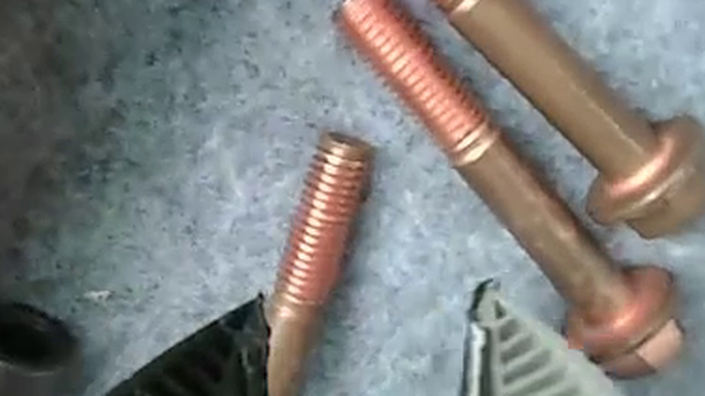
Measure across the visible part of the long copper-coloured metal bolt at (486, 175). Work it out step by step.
Real size ≈ 7.1 cm
Opposite edges: (349, 38), (670, 359)
Size in pixels = √((670 − 349)² + (359 − 38)²) = 454 px
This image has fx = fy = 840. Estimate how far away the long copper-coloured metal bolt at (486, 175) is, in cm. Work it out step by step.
Distance = focal length × real size ÷ size in pixels = 840 × 7.1 ÷ 454 = 13.1 cm
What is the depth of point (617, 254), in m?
0.14
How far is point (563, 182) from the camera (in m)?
0.14
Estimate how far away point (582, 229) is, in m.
0.13
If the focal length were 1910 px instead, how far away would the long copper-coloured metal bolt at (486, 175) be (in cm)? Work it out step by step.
Distance = focal length × real size ÷ size in pixels = 1910 × 7.1 ÷ 454 = 29.9 cm
